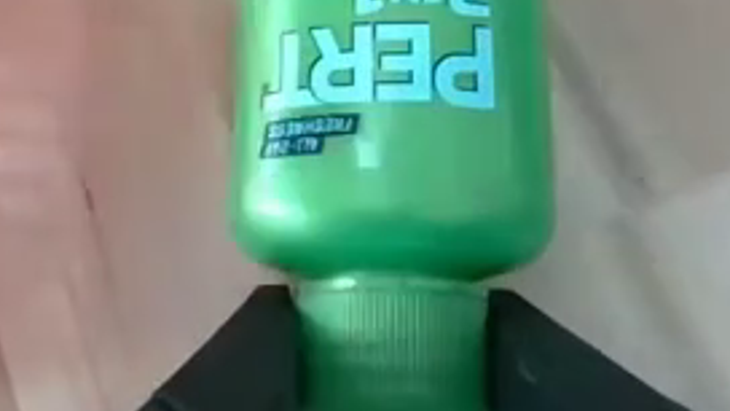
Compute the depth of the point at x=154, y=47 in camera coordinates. 4.7 inches
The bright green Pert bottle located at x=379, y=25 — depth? 3.6 inches
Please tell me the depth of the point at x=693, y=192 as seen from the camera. 4.3 inches
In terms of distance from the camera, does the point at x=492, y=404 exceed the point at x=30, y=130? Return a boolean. false
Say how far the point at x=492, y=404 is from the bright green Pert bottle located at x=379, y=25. 1.6 inches
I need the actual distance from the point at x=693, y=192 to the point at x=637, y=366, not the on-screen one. 0.9 inches
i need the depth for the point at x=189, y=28 4.7 inches
